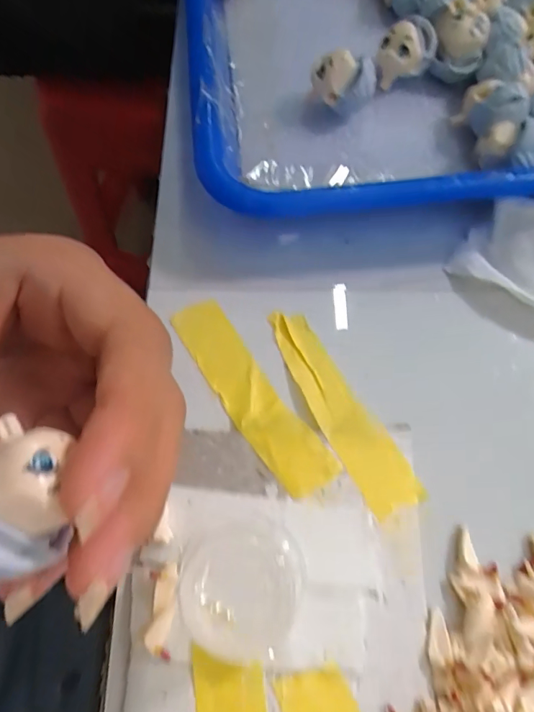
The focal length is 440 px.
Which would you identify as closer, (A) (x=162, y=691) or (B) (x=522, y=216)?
(A) (x=162, y=691)

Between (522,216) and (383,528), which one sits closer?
(383,528)

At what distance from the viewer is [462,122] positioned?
20.3 cm

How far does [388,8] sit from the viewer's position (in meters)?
0.229

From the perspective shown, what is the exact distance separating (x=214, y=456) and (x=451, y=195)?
0.446 ft

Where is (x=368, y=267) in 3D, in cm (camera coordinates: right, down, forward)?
(4.3, -3.7, 18.6)

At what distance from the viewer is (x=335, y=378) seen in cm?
16.4

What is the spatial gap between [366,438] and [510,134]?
13.8cm

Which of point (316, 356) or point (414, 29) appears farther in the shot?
point (414, 29)

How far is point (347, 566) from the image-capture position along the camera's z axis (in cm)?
14.0

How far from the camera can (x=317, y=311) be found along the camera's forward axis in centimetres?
18.5

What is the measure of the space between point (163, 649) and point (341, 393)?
0.321ft

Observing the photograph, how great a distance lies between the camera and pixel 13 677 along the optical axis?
0.776 feet

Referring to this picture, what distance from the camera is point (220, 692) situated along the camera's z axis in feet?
0.418

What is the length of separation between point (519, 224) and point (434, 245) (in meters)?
0.034

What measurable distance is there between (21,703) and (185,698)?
0.178m

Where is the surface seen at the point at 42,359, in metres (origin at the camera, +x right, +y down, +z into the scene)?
(-0.067, 0.001, 0.132)

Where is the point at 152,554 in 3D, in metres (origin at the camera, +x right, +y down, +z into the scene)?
(-0.036, 0.063, 0.139)

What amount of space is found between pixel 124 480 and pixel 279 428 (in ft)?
0.259

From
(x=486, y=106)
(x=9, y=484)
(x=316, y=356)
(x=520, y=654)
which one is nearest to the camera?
(x=9, y=484)

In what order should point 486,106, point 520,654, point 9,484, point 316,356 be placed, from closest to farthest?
point 9,484 → point 520,654 → point 316,356 → point 486,106

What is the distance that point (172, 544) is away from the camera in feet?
0.458

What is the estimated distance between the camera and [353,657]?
13.0cm
